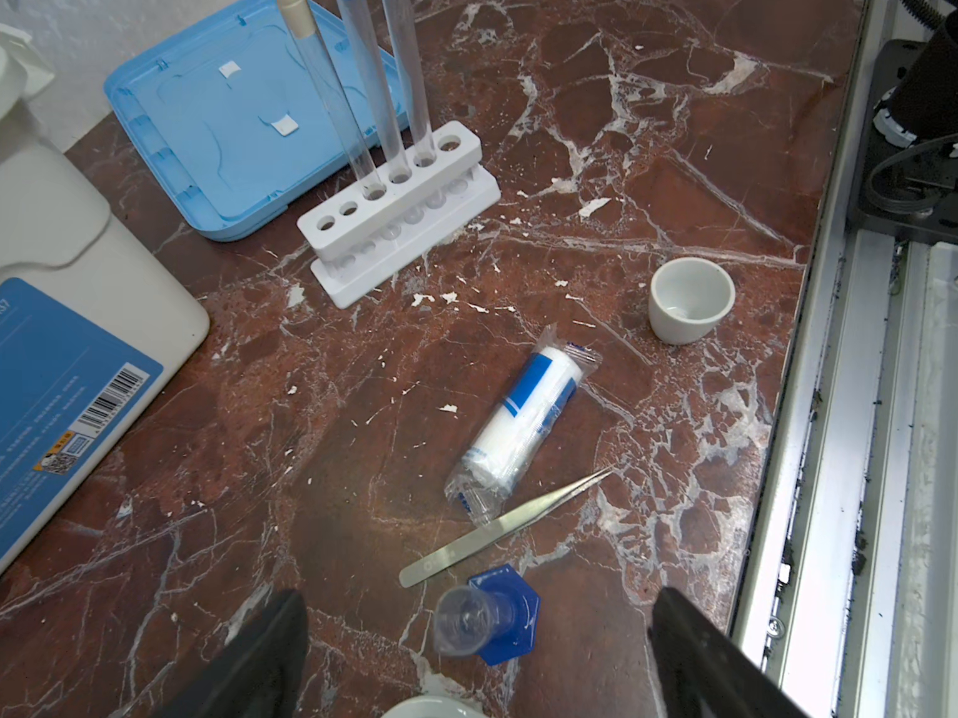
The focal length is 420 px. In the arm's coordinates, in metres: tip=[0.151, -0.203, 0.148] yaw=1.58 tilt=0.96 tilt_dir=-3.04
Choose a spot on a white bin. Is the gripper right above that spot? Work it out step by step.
White bin: pixel (42, 329)
Going straight down, the gripper lands at: (511, 615)
Gap right in the image ≈ -0.239 m
Gap up in the image ≈ 0.127 m
Image right, in the arm's axes = (cos(yaw), sin(yaw)) = (cos(1.58), sin(1.58)) = (-0.009, 1.000)
Image up, in the arm's axes = (-sin(yaw), cos(yaw)) = (-1.000, -0.009)
Move = gap right × image right + gap up × image up = -0.239 × (-0.009, 1.000) + 0.127 × (-1.000, -0.009) = (-0.125, -0.240) m
Goal = tip + move = (0.151, -0.203) + (-0.125, -0.240) = (0.026, -0.443) m
Length of the move = √((-0.125)² + (-0.240)²) = 0.271 m
Lined up (within 0.02 m)? 0.271 ≥ 0.02, so no
